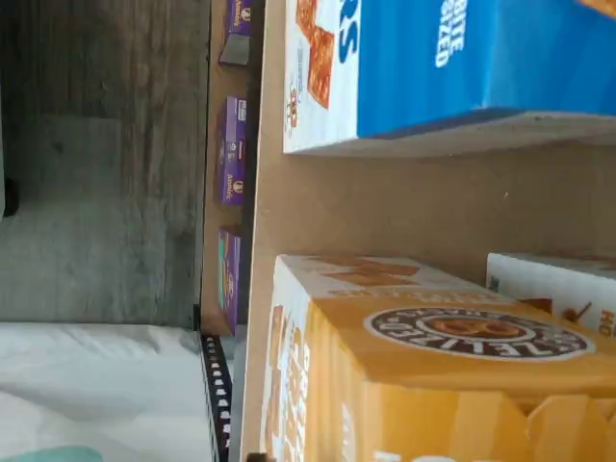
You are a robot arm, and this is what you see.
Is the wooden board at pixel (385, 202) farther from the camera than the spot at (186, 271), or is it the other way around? the spot at (186, 271)
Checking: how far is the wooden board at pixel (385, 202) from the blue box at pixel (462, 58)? ~21.0 centimeters
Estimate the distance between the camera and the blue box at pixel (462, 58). ~11.3 centimeters
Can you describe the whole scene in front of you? Several boxes of packaged snacks, including a blue and white one and a yellow-orange one, sit on a brown surface. To the left, small purple boxes sit in a row beyond the edge of that surface. Farther left there is a grey wood-look floor and some white material.
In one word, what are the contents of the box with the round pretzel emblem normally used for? Eating
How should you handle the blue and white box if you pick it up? Grip it gently by its sides so the thin cardboard doesn't get crushed.
